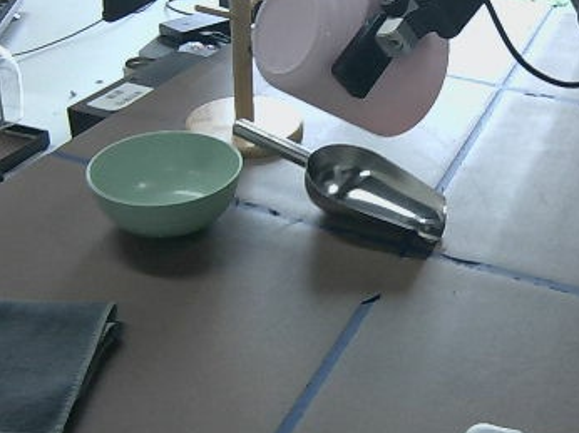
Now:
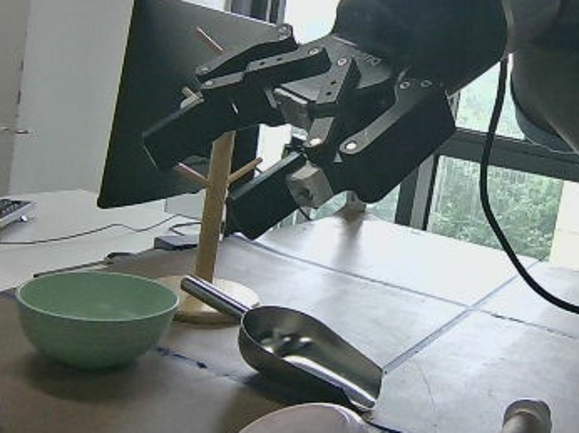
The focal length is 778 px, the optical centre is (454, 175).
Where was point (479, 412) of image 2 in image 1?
[536, 223]
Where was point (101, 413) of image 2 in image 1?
[205, 289]
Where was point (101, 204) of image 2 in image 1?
[107, 20]
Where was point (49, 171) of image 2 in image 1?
out of view
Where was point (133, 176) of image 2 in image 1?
out of view
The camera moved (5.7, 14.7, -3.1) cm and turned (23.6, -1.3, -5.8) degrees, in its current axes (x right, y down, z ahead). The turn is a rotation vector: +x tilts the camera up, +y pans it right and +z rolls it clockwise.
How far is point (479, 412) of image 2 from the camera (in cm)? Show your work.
Same point in image 1: (536, 223)
Lens distortion: small
Without the rotation = (536, 223) rotated by (-23.6, 1.3, 5.8) degrees = (542, 584)
Shift in y = 584 - 412 = 172 px
Pixels from centre = 584 - 175 = 409 px
Depth = (focal length * move down - pixels from centre * move ahead) / shift = (778 * 14.7 - 409 * (-3.1)) / 172 = (11436.6 - (-1267.9)) / 172 = 12704.5 / 172 = 73.9 cm
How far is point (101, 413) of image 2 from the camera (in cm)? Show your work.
Same point in image 1: (205, 289)
Lens distortion: small
Without the rotation = (205, 289) rotated by (-23.6, 1.3, 5.8) degrees = (158, 625)
Shift in y = 625 - 413 = 212 px
Pixels from centre = 625 - 175 = 450 px
Depth = (focal length * move down - pixels from centre * move ahead) / shift = (778 * 14.7 - 450 * (-3.1)) / 212 = (11436.6 - (-1395)) / 212 = 12831.6 / 212 = 60.5 cm
